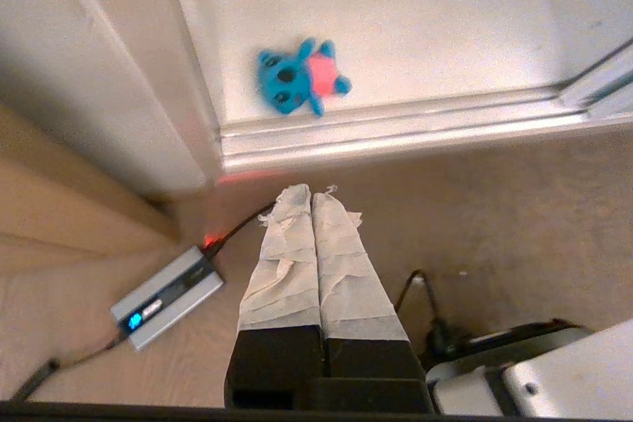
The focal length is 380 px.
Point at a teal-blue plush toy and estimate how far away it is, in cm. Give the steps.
Pixel: (300, 78)
Opposite edges: (260, 91), (337, 71)
Size in pixels = sqrt((337 - 260)**2 + (91 - 71)**2) = 80 px
True size ~ 16.1 cm
Distance = focal length * true size / size in pixels = 380 * 16.1 / 80 = 76.5 cm
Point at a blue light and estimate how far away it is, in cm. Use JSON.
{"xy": [136, 318], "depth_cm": 75.4}
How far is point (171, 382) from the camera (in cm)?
78.3
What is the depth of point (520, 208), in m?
0.858
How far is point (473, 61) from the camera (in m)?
0.837
